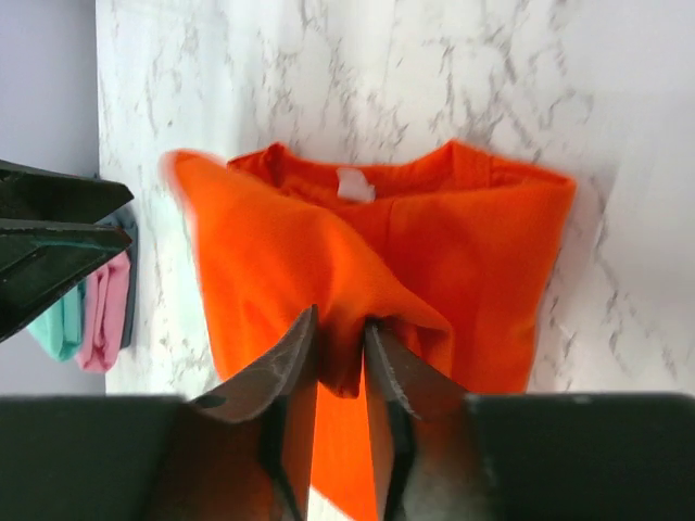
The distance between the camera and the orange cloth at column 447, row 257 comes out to 17.7 cm.
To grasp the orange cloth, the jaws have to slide right.
